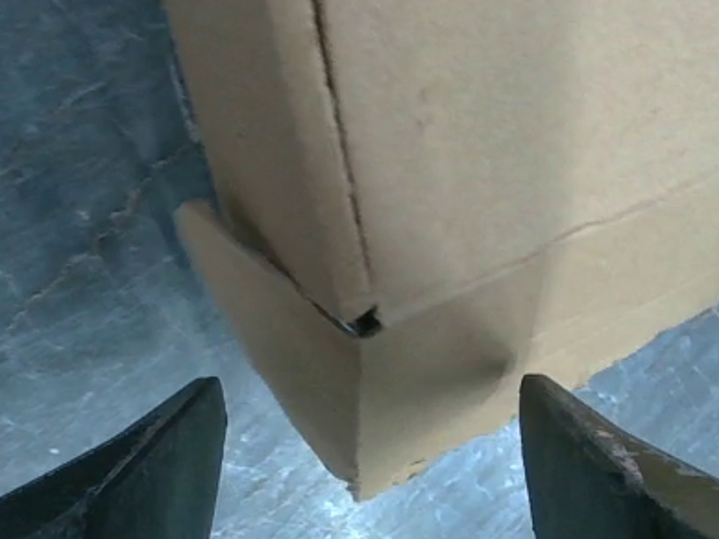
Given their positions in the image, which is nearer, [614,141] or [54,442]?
[614,141]

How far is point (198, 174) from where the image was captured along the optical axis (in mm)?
153

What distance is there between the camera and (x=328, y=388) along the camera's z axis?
12.6 centimetres

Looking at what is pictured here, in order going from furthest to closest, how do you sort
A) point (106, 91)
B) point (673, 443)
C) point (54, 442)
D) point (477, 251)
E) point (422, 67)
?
point (673, 443), point (54, 442), point (106, 91), point (477, 251), point (422, 67)

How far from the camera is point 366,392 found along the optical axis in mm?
118

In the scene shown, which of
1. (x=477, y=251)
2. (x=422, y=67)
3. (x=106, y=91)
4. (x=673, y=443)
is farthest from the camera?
(x=673, y=443)

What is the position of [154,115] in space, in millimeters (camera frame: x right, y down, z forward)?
(-41, -30, 145)

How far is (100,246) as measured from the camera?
14.9 cm

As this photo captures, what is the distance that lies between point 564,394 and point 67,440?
4.27 inches

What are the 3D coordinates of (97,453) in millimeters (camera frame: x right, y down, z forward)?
(-38, 27, 103)

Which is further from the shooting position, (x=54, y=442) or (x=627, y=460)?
(x=54, y=442)

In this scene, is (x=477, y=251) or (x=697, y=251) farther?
(x=697, y=251)

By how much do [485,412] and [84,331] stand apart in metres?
0.087

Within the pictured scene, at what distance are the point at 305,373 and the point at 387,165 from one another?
0.161 feet

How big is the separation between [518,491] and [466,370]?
13.2 centimetres

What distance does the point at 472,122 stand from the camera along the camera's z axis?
101mm

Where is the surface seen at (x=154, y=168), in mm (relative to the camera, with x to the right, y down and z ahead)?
(-42, -20, 148)

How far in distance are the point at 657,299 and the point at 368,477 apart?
0.256 ft

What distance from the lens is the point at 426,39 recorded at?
0.092 meters

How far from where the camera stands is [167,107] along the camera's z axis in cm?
14.5

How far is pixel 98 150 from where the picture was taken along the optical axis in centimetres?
14.2

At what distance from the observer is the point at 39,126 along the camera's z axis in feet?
0.445

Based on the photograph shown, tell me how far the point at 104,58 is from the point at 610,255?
0.102m
